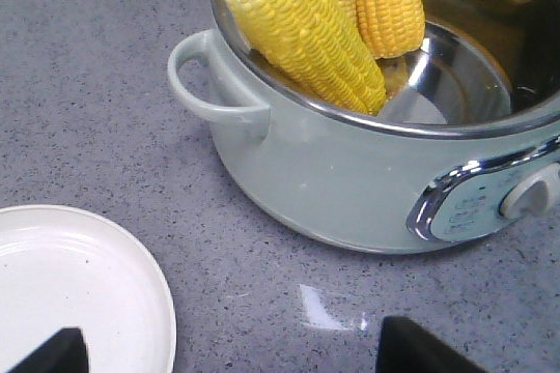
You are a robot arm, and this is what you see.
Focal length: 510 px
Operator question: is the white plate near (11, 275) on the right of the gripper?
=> no
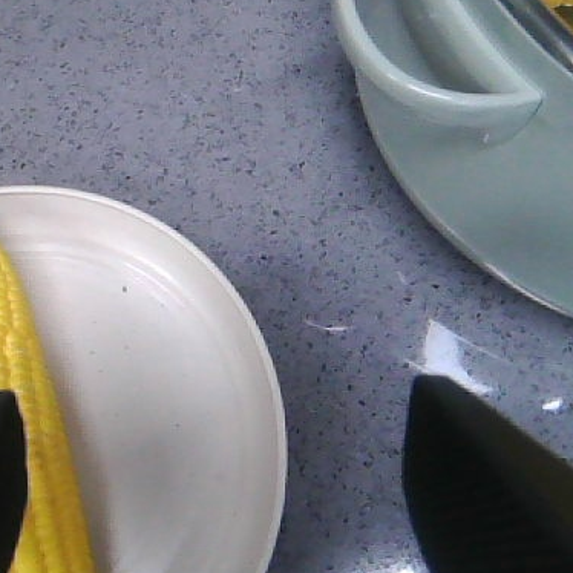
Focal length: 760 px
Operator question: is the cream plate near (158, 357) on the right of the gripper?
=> no
